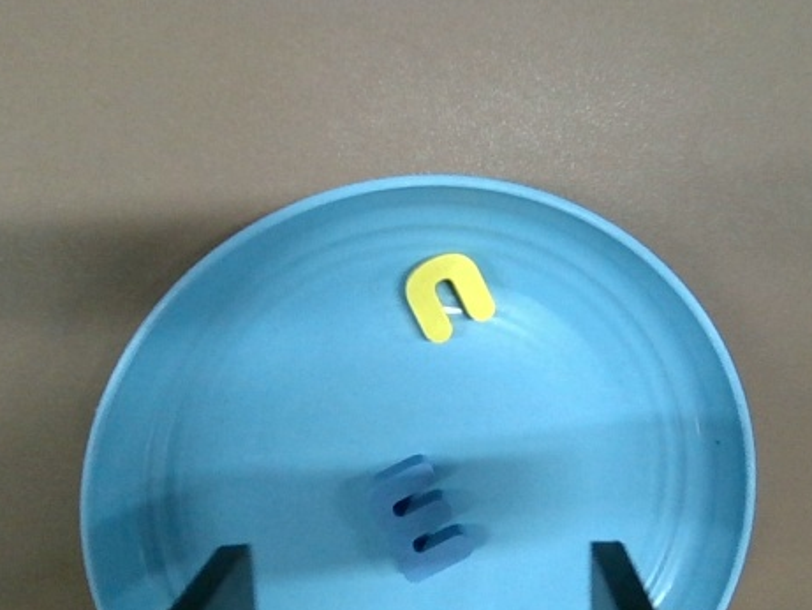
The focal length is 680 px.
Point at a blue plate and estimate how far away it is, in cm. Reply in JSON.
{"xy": [578, 416], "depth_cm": 22.1}
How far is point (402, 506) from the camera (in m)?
0.218
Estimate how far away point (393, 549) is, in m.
0.215
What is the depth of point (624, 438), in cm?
22.3
